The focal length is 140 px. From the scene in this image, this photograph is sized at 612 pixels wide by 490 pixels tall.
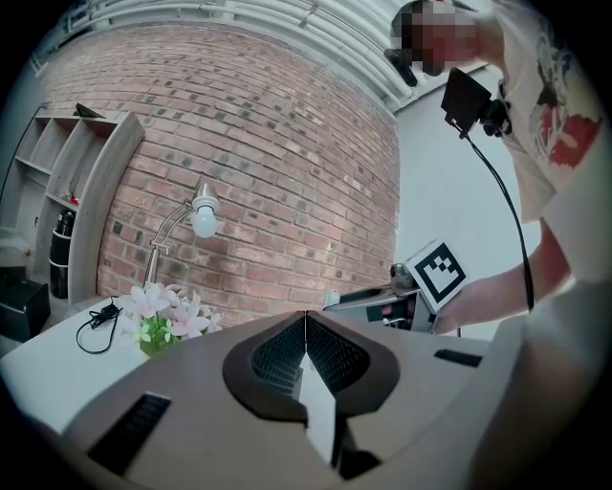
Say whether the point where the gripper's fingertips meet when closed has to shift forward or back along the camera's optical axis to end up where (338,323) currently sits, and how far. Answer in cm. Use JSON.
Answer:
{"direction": "back", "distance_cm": 2.4}

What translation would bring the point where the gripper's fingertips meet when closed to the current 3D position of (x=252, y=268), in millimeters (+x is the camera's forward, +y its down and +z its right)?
(371, 36, -189)

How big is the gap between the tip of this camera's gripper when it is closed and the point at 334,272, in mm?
549

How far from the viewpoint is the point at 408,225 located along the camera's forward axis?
83.2cm

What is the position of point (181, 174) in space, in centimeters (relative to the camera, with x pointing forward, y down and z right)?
(36.9, -22.8, -41.5)

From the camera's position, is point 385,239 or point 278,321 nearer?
point 278,321

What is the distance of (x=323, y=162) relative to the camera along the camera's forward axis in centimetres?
62.2

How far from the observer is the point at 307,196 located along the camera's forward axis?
580 millimetres

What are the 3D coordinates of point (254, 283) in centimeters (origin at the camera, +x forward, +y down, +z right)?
(48.2, 14.5, -17.7)

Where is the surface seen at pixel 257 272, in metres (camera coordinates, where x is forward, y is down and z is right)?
(0.488, 0.104, -0.167)

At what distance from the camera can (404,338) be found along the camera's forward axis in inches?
2.40

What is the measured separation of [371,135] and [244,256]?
1.089 m

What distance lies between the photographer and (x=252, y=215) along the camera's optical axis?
483mm

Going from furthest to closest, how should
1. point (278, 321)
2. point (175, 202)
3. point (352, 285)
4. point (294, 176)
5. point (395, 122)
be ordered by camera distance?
point (395, 122) → point (352, 285) → point (294, 176) → point (175, 202) → point (278, 321)

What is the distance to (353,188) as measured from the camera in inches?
27.64

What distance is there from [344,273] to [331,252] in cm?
13.1

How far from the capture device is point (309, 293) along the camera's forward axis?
581 millimetres

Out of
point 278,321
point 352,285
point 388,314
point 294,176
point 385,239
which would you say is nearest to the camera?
point 278,321

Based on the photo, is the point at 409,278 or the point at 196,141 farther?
the point at 196,141

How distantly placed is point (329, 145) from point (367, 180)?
11.59 inches

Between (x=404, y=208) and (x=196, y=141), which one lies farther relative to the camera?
(x=404, y=208)

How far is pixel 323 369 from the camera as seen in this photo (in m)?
0.082

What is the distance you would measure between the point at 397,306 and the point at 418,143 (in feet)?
4.537

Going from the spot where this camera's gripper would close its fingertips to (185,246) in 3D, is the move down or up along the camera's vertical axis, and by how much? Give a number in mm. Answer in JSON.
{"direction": "up", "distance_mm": 41}

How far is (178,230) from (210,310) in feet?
0.935

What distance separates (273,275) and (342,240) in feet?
1.149

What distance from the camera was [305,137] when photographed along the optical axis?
581 mm
